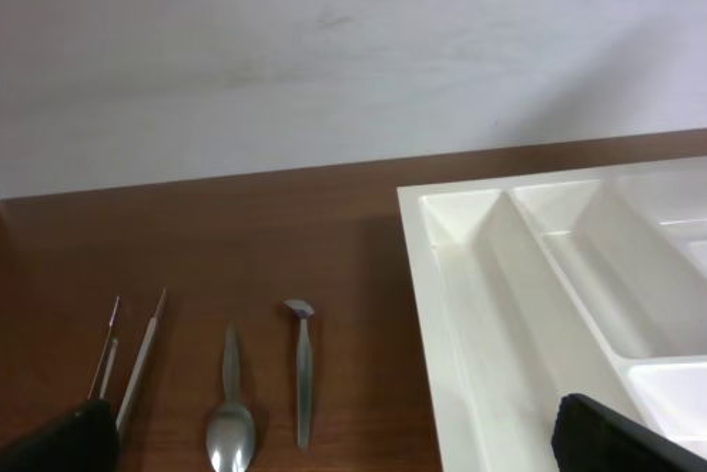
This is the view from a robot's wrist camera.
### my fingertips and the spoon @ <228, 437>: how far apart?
189 millimeters

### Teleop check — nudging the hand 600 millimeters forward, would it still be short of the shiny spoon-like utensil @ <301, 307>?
No

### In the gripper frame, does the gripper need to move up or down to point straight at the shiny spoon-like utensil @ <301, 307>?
Down

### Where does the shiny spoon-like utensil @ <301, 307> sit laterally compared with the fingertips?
Left by 31 millimeters

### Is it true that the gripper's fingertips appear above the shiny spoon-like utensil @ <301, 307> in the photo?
No

